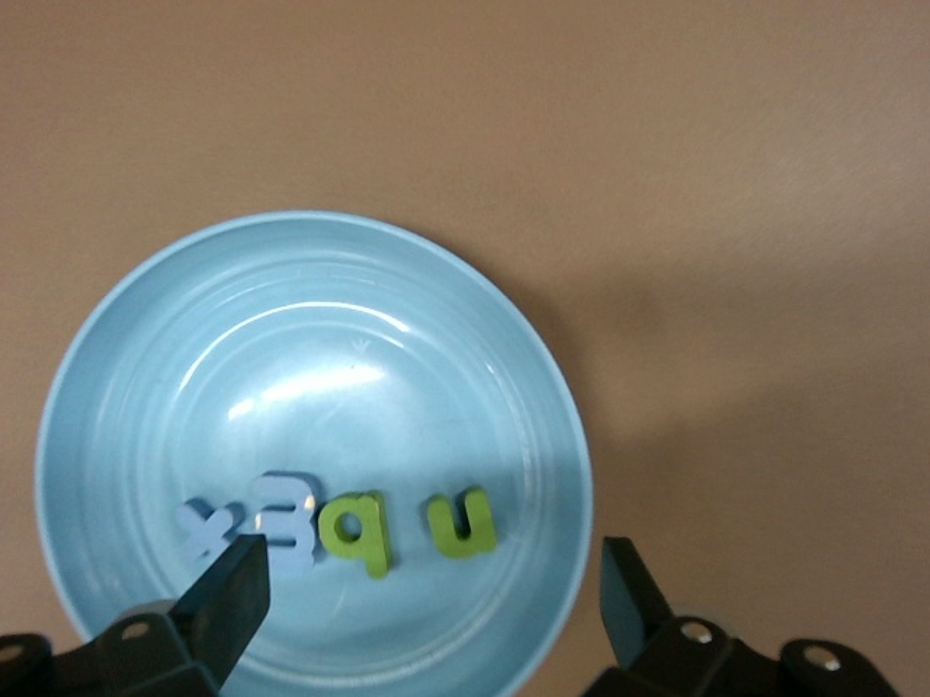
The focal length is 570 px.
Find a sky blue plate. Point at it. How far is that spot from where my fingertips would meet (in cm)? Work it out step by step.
Where the fingertips would meet: at (434, 567), depth ≈ 16.4 cm
Sky blue plate: at (132, 365), depth ≈ 21.3 cm
Ahead = object depth - fingertip depth = 21.3 - 16.4 = 4.9 cm
Right of the fingertips ≈ -11.8 cm
Down from the fingertips ≈ -5.8 cm
Distance = sqrt(ahead^2 + right^2 + down^2) = sqrt(4.9^2 + (-11.8)^2 + (-5.8)^2) = 14.0 cm
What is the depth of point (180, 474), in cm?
22.3
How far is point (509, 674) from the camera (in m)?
0.197
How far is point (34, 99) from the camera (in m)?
0.224
